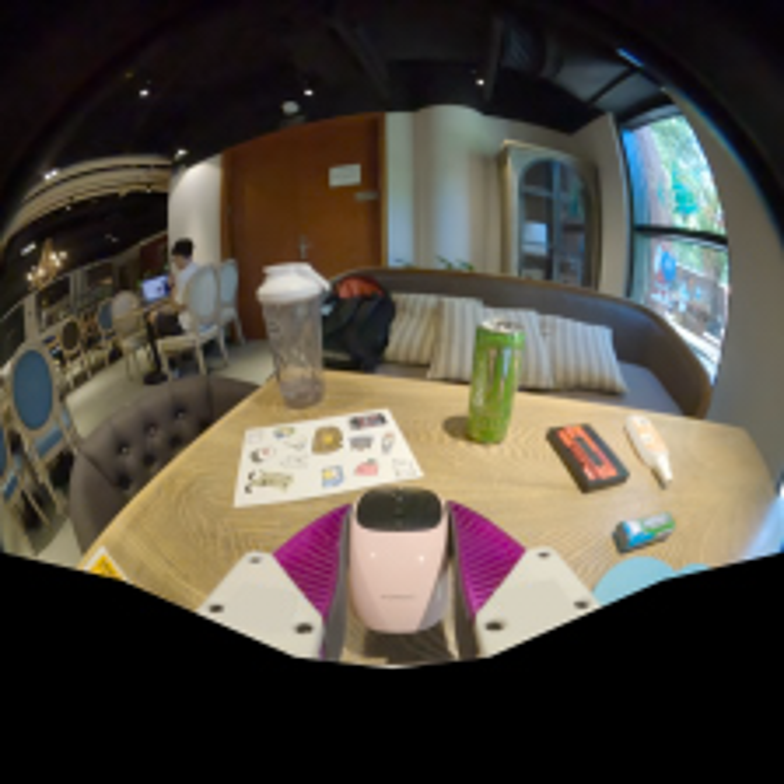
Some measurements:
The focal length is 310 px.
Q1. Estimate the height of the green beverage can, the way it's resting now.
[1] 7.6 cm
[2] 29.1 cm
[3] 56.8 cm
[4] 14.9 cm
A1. [4]

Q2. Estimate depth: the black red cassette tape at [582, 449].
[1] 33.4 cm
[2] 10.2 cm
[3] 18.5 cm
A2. [1]

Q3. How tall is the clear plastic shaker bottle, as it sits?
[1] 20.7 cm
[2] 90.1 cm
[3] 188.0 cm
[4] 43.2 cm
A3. [1]

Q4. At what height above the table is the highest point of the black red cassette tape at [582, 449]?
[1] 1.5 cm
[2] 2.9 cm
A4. [1]

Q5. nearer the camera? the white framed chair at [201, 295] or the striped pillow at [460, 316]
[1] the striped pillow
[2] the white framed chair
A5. [1]

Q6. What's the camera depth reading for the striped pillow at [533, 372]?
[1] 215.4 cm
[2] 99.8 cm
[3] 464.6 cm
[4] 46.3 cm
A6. [2]

